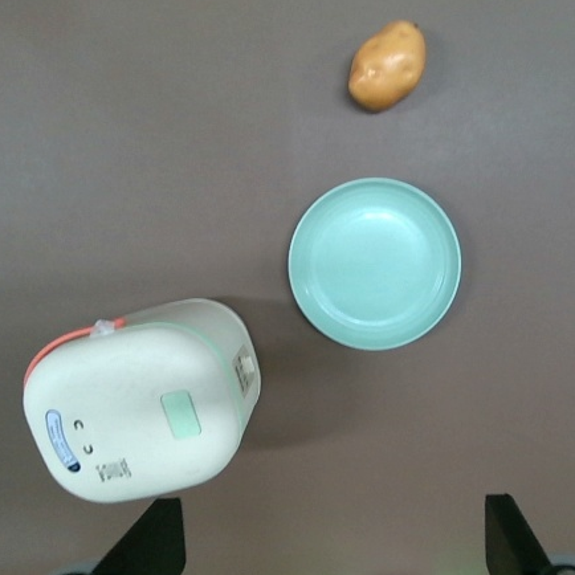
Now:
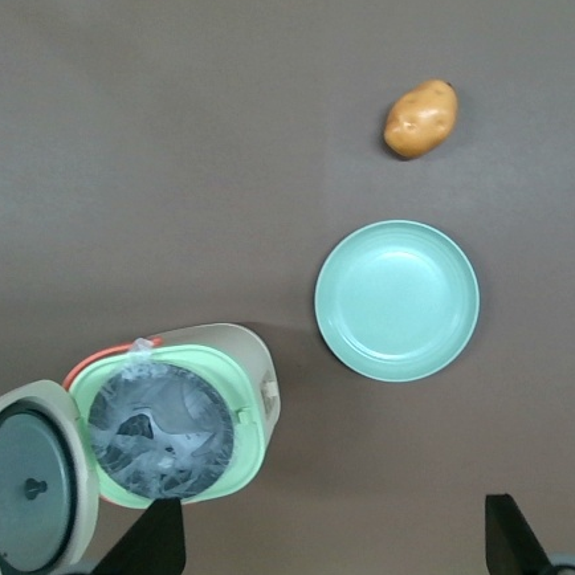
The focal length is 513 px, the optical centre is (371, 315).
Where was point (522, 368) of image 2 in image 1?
[511, 328]
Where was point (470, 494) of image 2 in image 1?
[464, 459]
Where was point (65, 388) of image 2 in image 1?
[28, 375]
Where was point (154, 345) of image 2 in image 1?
[116, 326]
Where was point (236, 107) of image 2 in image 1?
[189, 67]
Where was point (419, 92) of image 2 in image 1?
[382, 35]
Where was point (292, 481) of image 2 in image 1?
[280, 456]
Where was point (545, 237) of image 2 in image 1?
[528, 188]
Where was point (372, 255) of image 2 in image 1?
[346, 217]
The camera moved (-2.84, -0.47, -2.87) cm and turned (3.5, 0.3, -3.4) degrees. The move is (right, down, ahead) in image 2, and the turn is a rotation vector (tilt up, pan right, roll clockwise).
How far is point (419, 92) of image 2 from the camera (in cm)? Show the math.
Same point in image 1: (382, 35)
Lens distortion: small
Without the rotation = (382, 35) rotated by (-3.5, -0.3, 3.4) degrees = (394, 75)
Disparity in x = 394 - 419 = -25 px
Pixels from centre = 394 - 371 = 23 px
Depth = (focal length * move right - pixels from centre * move ahead) / disparity = (513 * (-2.84) - 23 * (-2.87)) / (-25) = (-1456.92 - (-66.01)) / (-25) = -1390.91 / (-25) = 55.6 cm
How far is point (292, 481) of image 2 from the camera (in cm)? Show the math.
Same point in image 1: (280, 456)
Lens distortion: small
Without the rotation = (280, 456) rotated by (-3.5, -0.3, 3.4) degrees = (266, 485)
Disparity in x = 266 - 292 = -26 px
Pixels from centre = 266 - 371 = -105 px
Depth = (focal length * move right - pixels from centre * move ahead) / disparity = (513 * (-2.84) - (-105) * (-2.87)) / (-26) = (-1456.92 - 301.35) / (-26) = -1758.27 / (-26) = 67.6 cm
